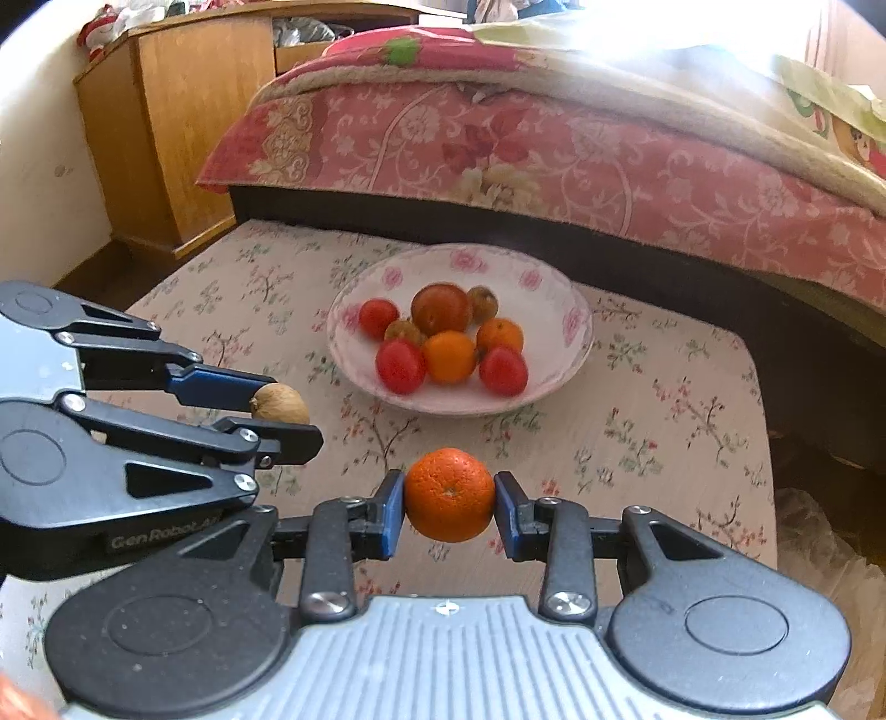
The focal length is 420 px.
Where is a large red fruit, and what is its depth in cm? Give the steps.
Location: (401, 368)
Edges: (376, 354), (424, 378)
Size in the image = √((424 - 376)² + (378 - 354)²) = 54 px
True size ≈ 3.4 cm
Distance from the camera = focal length · true size / size in the image = 420 · 3.4 / 54 = 26.4 cm
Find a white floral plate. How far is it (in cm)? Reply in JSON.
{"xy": [536, 296], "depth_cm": 31.2}
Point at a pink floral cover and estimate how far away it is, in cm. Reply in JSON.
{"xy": [478, 143], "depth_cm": 32.2}
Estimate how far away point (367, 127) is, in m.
0.354
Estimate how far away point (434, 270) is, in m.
0.336
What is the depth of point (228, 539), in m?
0.078
